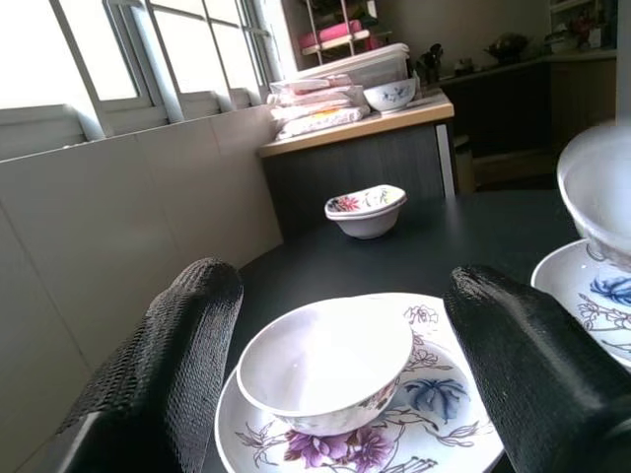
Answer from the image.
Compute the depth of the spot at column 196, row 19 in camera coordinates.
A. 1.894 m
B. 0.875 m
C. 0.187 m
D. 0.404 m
B

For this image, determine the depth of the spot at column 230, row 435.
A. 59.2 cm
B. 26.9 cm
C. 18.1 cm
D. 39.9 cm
B

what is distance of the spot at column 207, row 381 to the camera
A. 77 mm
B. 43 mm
A

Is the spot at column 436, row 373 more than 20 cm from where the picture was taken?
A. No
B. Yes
B

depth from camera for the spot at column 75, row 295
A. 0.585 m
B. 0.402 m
B

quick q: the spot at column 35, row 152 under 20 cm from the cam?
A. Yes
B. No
B

